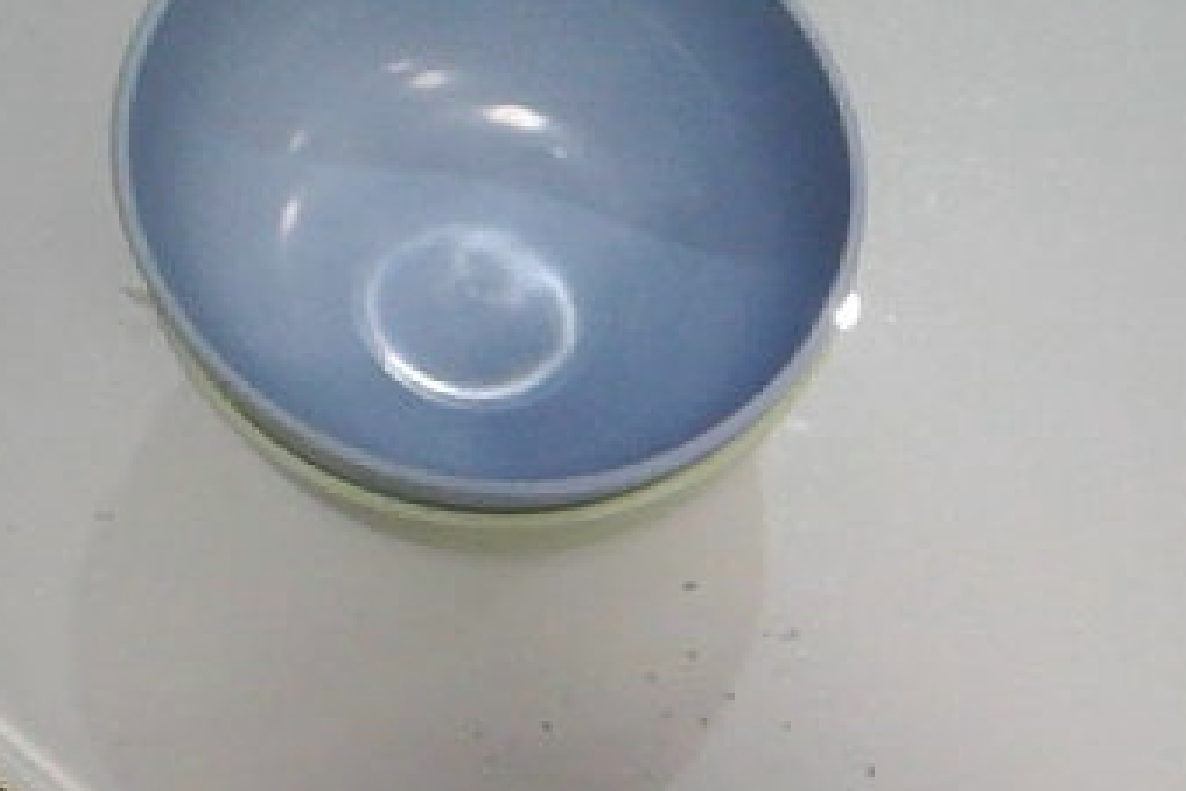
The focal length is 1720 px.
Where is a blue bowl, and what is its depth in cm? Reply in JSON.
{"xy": [488, 145], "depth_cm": 36.7}
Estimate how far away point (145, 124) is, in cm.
30.5
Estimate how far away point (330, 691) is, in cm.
34.6
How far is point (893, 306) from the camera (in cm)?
38.6
